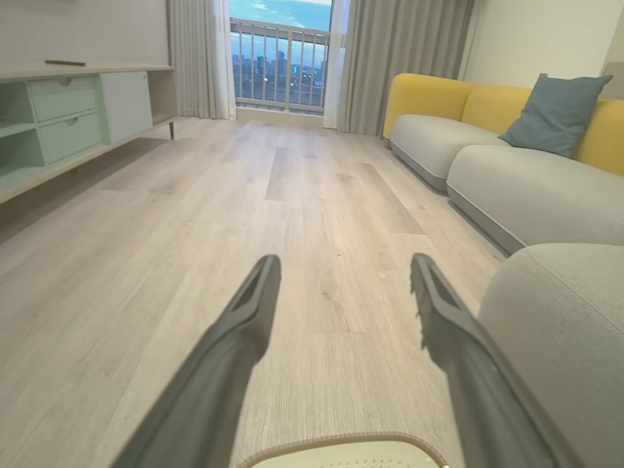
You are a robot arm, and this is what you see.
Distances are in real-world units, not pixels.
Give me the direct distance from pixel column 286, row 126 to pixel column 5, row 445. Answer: Somewhere around 3.25 metres.
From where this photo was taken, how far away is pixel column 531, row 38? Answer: 2.32 metres from the camera.
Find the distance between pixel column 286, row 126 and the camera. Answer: It's 3.48 metres away.
